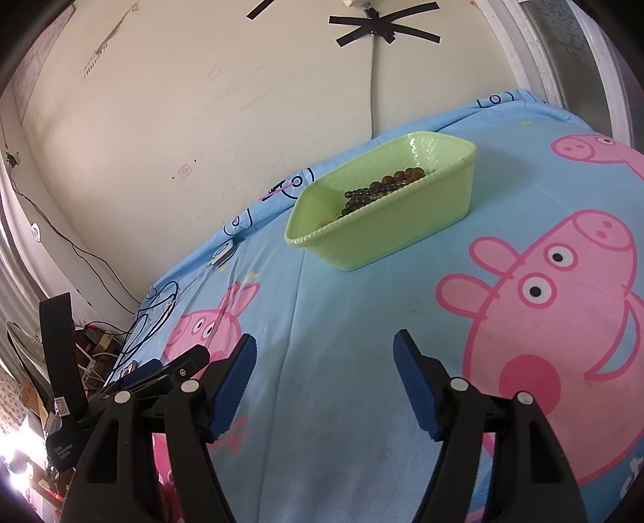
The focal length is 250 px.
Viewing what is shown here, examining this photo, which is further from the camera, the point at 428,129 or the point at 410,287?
the point at 428,129

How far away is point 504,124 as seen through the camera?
261 millimetres

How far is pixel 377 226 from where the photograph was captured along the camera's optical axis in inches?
6.77

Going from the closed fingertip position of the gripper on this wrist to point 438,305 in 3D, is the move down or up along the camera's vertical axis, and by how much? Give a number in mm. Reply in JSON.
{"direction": "up", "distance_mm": 18}

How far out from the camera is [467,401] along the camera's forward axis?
0.205 feet

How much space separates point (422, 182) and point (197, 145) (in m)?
0.481

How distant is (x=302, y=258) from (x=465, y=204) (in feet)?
0.593

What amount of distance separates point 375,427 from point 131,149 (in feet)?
2.270

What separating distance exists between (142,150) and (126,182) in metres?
0.111

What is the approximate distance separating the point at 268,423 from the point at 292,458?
0.110 ft

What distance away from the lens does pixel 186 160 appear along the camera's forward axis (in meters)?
0.441

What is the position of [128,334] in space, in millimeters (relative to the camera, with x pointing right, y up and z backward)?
(-593, -180, -563)

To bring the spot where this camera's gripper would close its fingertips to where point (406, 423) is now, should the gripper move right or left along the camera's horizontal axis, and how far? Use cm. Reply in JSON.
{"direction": "right", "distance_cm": 3.8}

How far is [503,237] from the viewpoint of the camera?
0.139 m

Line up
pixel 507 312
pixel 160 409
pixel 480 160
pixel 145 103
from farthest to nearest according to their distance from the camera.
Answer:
pixel 145 103, pixel 480 160, pixel 507 312, pixel 160 409

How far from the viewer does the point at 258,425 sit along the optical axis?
14.2cm

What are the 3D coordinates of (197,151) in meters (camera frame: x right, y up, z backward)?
(-0.269, 0.263, -0.430)

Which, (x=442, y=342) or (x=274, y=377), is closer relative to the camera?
(x=442, y=342)

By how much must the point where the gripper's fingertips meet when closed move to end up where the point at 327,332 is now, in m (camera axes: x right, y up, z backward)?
(0.001, -0.004, -0.044)

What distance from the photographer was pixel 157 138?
40.0 centimetres

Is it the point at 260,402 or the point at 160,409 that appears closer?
the point at 160,409

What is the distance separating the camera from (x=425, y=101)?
351mm

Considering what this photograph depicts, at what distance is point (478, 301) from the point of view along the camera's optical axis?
4.79 inches

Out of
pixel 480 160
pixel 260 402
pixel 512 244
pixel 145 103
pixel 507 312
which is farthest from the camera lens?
pixel 145 103

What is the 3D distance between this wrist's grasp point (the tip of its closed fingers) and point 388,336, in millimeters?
40

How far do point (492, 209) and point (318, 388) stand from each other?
18.7cm

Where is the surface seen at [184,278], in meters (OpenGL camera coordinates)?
(-0.364, -0.007, -0.575)
